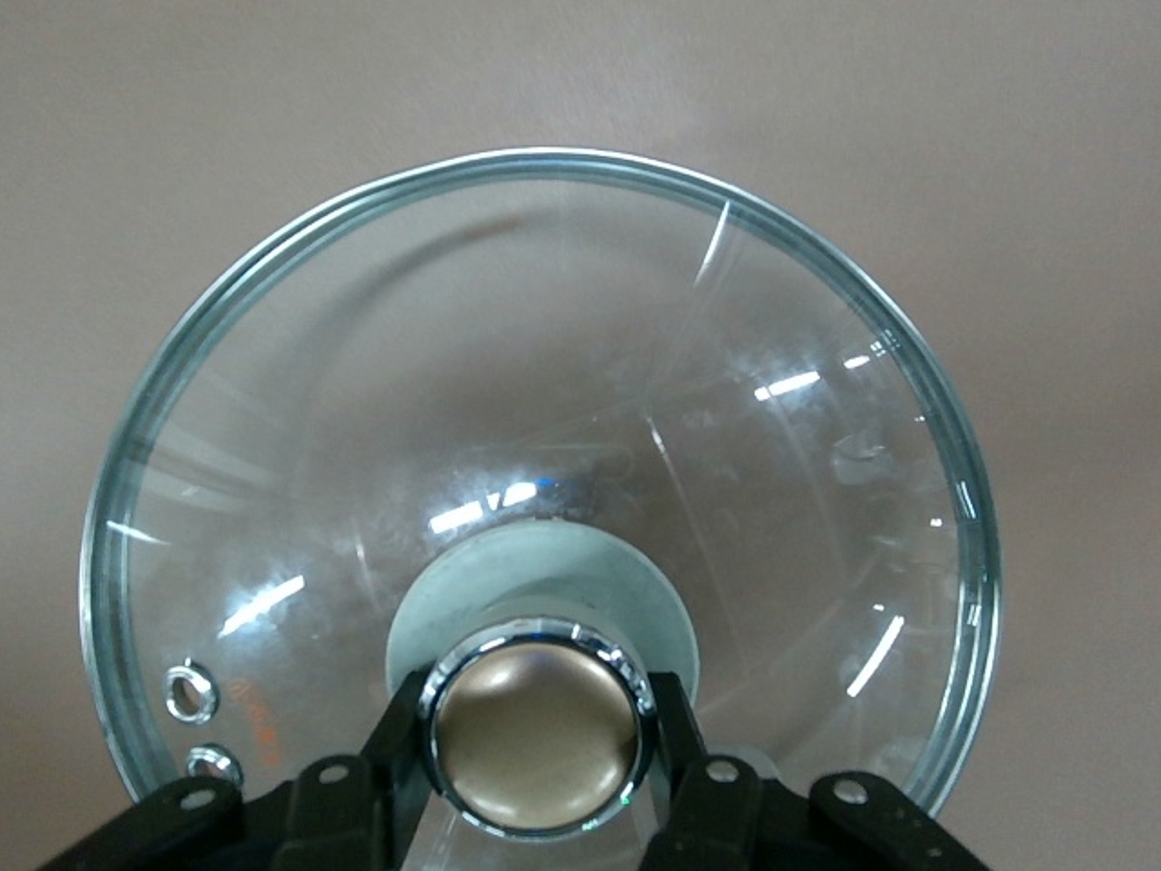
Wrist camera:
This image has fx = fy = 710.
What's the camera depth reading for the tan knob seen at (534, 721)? About 129 mm.
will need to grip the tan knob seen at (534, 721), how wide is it About 37 mm.
